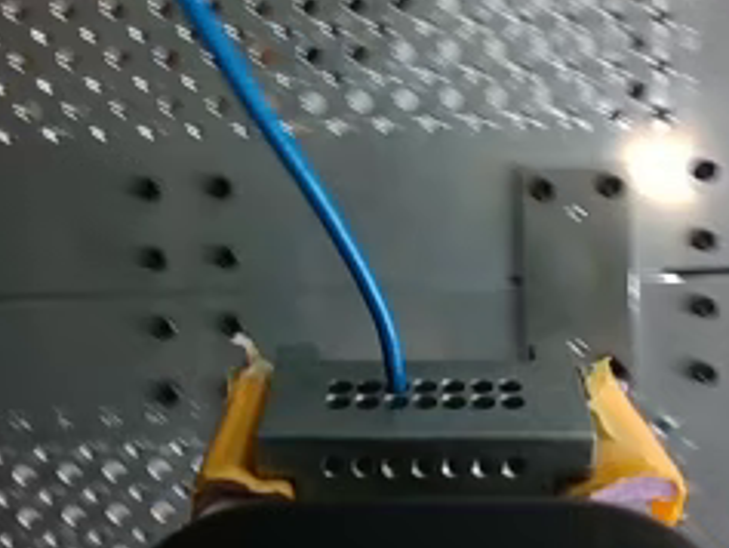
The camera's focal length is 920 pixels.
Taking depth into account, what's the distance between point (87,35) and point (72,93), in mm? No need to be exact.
25 millimeters
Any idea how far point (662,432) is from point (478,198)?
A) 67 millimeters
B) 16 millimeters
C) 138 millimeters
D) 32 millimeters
C
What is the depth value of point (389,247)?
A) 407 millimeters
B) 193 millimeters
A
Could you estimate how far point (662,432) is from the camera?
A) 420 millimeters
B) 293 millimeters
A
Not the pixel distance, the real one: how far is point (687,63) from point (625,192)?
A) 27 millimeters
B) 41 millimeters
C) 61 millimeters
C
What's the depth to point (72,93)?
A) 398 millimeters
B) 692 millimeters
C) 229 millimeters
A
